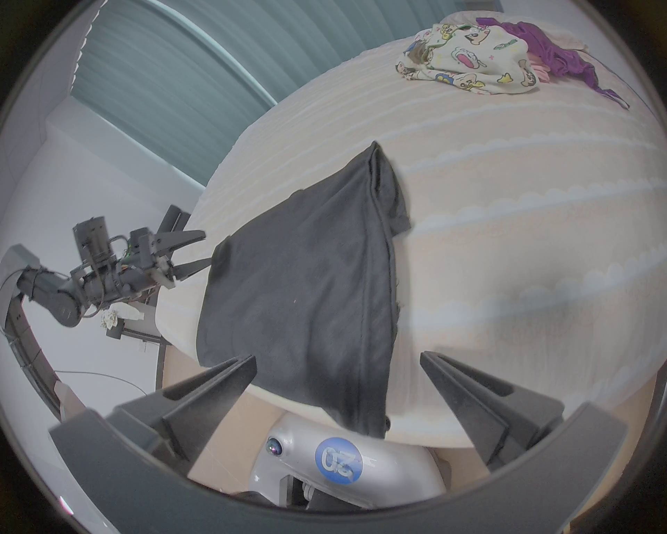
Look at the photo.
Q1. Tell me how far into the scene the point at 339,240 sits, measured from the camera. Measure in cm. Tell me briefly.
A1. Estimated at 15.7 centimetres.

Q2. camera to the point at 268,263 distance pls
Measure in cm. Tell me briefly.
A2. About 20.1 centimetres.

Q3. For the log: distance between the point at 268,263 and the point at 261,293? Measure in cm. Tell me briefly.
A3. Somewhere around 3.5 centimetres.

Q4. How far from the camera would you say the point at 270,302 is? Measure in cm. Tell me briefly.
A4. Depth: 17.9 centimetres.

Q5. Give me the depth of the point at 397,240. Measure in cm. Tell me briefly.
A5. The point at 397,240 sits about 14.9 centimetres away.

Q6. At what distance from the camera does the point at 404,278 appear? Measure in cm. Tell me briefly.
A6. Depth: 13.4 centimetres.

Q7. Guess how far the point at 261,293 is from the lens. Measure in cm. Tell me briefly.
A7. It's roughly 19.2 centimetres from the lens.

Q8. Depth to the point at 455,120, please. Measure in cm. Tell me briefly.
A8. Its depth is about 15.5 centimetres.

